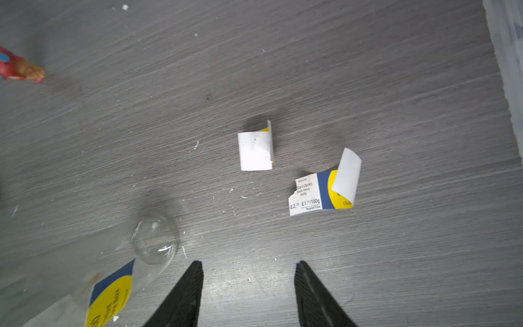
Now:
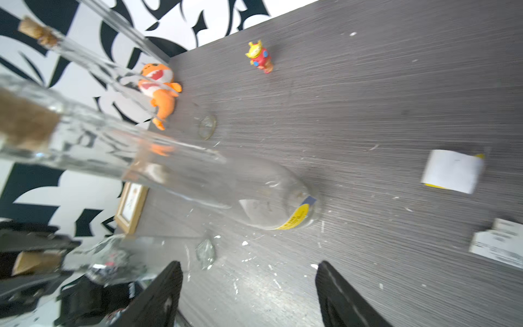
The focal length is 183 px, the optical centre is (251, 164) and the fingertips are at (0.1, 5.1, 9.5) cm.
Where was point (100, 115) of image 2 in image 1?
out of view
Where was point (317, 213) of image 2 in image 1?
[174, 241]
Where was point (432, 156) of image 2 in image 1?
[239, 140]
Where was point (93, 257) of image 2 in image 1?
out of view
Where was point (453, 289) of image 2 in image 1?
[292, 250]
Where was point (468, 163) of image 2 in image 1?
[262, 139]
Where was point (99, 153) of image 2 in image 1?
out of view
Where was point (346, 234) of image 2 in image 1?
[207, 248]
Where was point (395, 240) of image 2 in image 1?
[245, 231]
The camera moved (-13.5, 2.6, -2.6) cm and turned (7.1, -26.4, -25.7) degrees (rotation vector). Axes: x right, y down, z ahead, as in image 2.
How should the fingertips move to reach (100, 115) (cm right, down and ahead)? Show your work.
Same point in image 1: out of view, so can't triangulate
Estimated depth: about 8.2 cm
Right of the camera = (x - centre x) * depth / focal length = (100 - 251) * 8.2 / 183 = -6.8 cm
Down from the camera = (y - centre y) * depth / focal length = (115 - 164) * 8.2 / 183 = -2.2 cm
Offset = (right, down, depth) - fingertips = (-6.8, -2.2, 8.2) - (0.1, 5.1, 9.5) = (-6.9, -7.3, -1.3) cm
Would closing now pinch that exact spot? no
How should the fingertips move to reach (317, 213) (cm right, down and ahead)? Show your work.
Same point in image 1: (174, 241)
Lens distortion: small
With the camera's turn undone = (174, 241) rotated by (-7.1, 26.4, 25.7) degrees = (230, 237)
Disparity in x = 230 - 317 = -87 px
Pixels from centre = 230 - 251 = -21 px
Depth = (focal length * move right - pixels from centre * move ahead) / disparity = (183 * (-13.5) - (-21) * (-2.6)) / (-87) = (-2470.5 - 54.6) / (-87) = -2525.1 / (-87) = 29.0 cm
Right of the camera: about 10.4 cm
Down from the camera: about 7.2 cm
Offset = (right, down, depth) - fingertips = (10.4, 7.2, 29.0) - (0.1, 5.1, 9.5) = (10.3, 2.1, 19.5) cm
Would closing now pinch that exact spot? no
